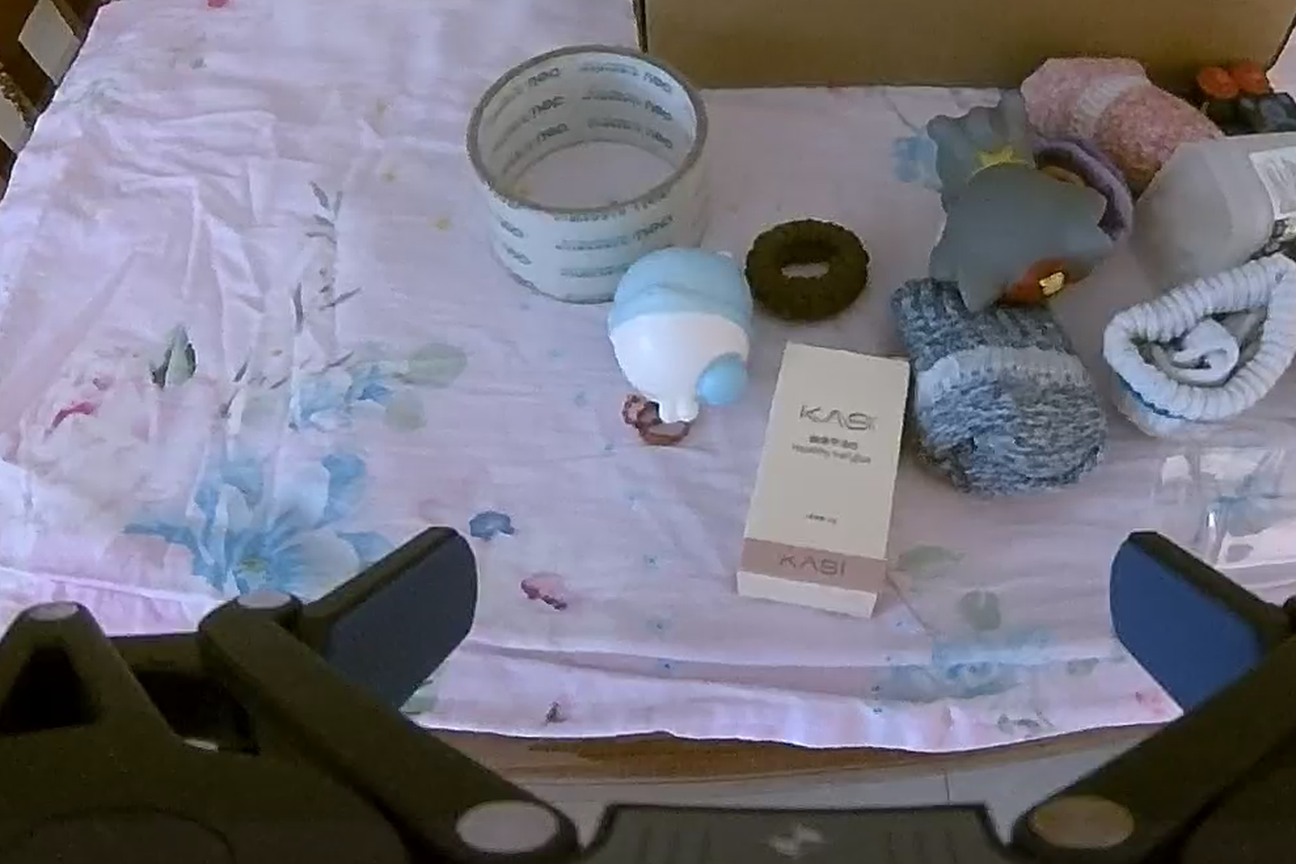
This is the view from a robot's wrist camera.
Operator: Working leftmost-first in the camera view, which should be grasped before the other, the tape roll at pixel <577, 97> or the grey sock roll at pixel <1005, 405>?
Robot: The tape roll.
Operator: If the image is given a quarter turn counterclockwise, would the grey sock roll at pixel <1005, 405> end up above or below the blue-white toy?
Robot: Above.
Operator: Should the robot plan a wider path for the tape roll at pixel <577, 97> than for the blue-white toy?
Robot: Yes.
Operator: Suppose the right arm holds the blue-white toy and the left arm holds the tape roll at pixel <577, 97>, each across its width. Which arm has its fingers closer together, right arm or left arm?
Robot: Right arm.
